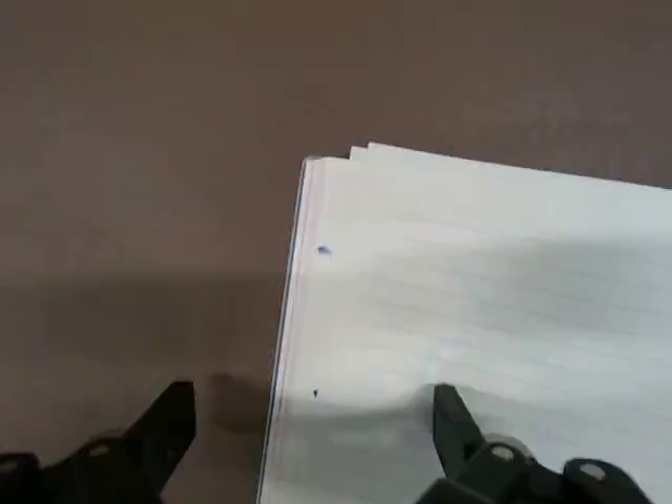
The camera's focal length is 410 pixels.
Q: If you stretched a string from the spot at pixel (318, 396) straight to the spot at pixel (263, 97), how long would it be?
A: about 4.5 inches
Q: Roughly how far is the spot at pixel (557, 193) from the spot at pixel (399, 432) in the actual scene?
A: about 4.0 inches
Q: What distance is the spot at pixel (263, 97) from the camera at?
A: about 6.0 inches
